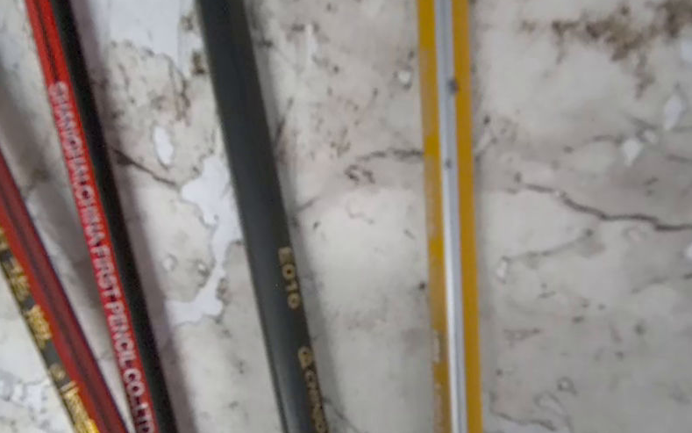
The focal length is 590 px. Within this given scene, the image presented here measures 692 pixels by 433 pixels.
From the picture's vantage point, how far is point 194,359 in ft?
0.314

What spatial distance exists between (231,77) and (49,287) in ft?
0.131

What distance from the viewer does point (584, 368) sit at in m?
0.091

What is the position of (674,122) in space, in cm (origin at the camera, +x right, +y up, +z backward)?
(4.8, 1.2, -9.1)

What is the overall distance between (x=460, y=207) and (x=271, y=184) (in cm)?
2.8

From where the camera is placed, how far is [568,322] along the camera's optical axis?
9.1 cm

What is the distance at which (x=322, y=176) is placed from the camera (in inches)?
3.73

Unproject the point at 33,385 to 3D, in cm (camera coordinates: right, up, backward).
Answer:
(-5.4, -2.7, -9.8)

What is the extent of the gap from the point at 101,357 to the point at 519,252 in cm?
7.0

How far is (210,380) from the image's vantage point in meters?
0.095

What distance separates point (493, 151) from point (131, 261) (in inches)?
2.29

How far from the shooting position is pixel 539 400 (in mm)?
91

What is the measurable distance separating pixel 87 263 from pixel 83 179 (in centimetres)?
1.4

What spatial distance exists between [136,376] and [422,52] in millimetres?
63

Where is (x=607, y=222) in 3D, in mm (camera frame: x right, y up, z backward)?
(40, -1, -91)

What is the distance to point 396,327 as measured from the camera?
0.093 metres

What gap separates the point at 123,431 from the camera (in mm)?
85

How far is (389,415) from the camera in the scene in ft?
0.304
